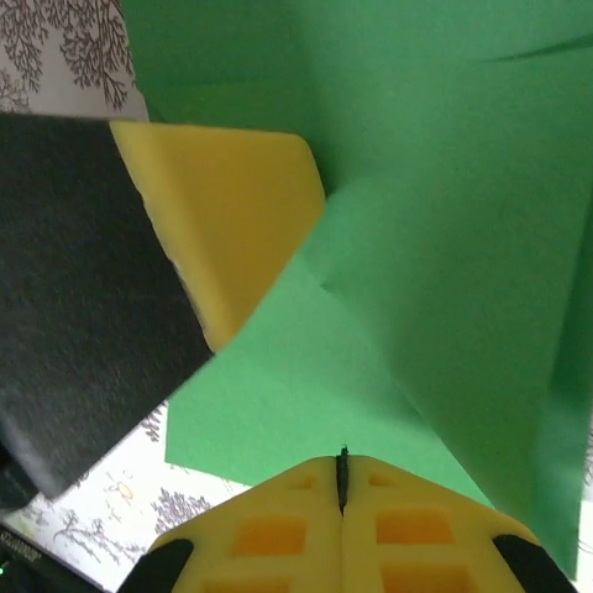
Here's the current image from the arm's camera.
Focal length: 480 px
Input: In the hand cam, gripper up or down to aim squarely at the green sheet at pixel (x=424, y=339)?
Output: up
Input: Should the end effector go left or right so it's aligned with the small yellow block at pixel (x=231, y=197)?
Output: left
Input: Where's the green sheet relative to the claw, left or right?
Output: right
